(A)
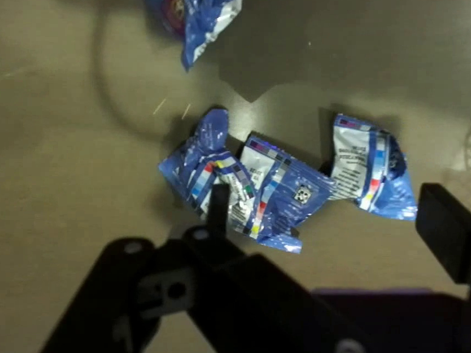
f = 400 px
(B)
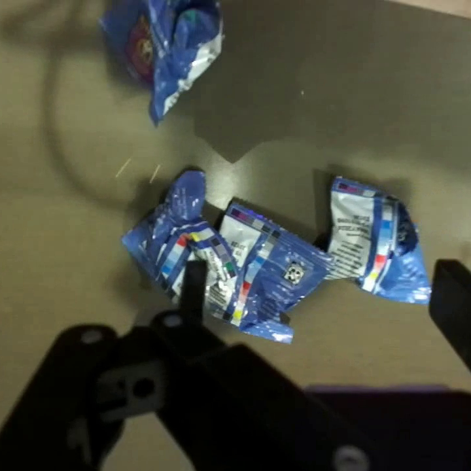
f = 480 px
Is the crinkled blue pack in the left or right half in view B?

Right

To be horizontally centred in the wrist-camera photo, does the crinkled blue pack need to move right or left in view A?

Left

